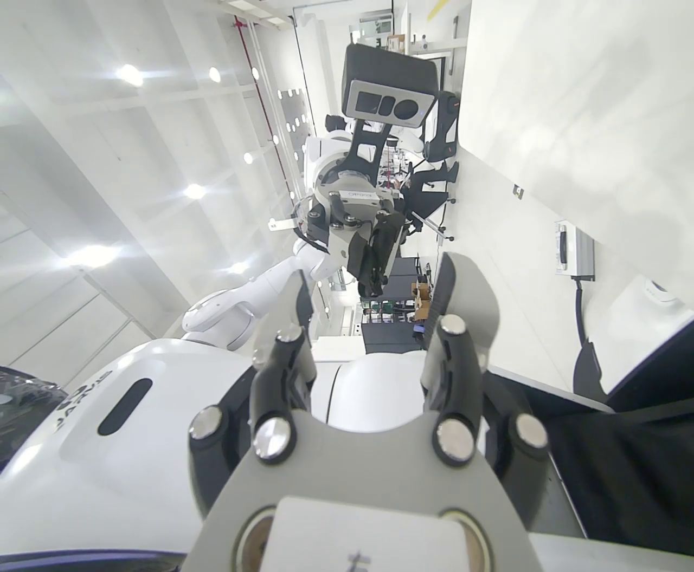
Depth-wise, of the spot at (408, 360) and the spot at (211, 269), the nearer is the spot at (408, 360).
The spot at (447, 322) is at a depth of 0.08 m.
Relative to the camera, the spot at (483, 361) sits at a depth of 0.08 m.
